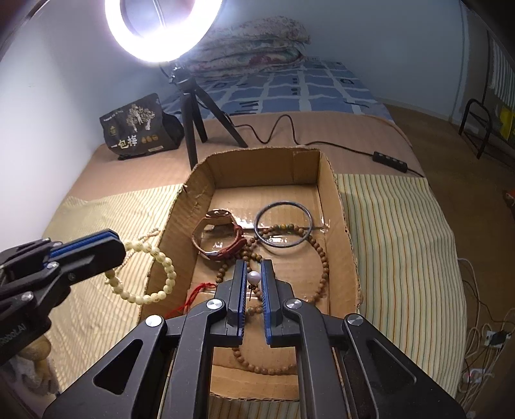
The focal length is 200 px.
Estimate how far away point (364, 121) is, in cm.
38.8
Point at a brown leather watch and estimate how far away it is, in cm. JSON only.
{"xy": [215, 217], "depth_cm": 23.6}
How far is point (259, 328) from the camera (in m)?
0.17
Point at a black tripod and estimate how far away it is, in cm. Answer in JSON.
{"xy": [183, 79], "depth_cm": 25.7}
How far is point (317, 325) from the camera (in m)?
0.07
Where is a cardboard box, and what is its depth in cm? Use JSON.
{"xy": [237, 180], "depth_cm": 28.9}
